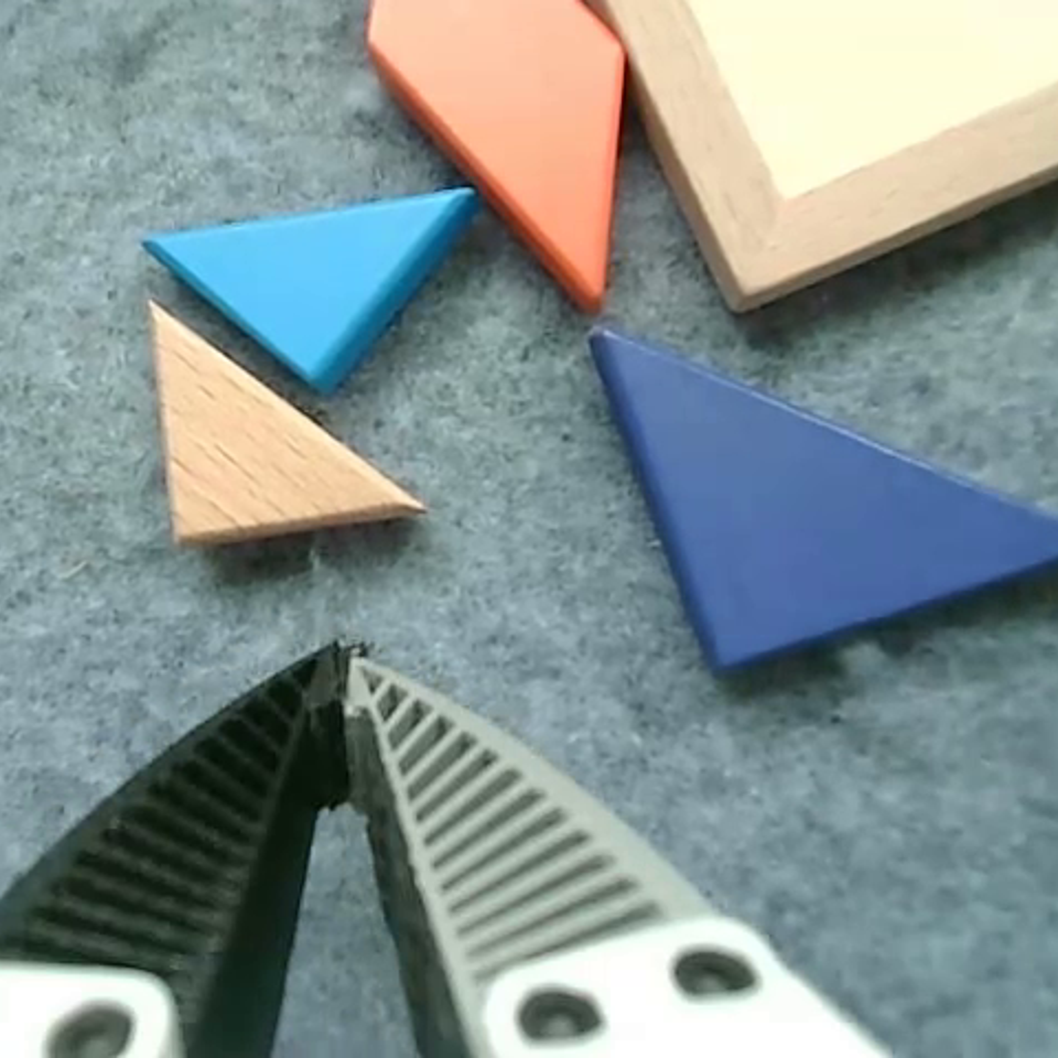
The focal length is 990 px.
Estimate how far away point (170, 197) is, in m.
0.149
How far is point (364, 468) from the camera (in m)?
0.132
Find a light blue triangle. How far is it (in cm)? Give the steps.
Location: (318, 272)
Opposite edges: (309, 214), (335, 387)
Size in the image = √((335 - 309)² + (387 - 214)²) = 175 px
Actual size ≈ 2.4 cm
Distance from the camera = focal length × actual size / size in the image = 990 × 2.4 / 175 = 13.6 cm
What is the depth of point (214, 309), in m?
0.147
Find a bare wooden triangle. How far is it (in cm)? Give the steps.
Location: (250, 441)
Opposite edges: (186, 542), (289, 404)
Size in the image = √((289 - 186)² + (542 - 404)²) = 172 px
Actual size ≈ 2.3 cm
Distance from the camera = focal length × actual size / size in the image = 990 × 2.3 / 172 = 13.2 cm
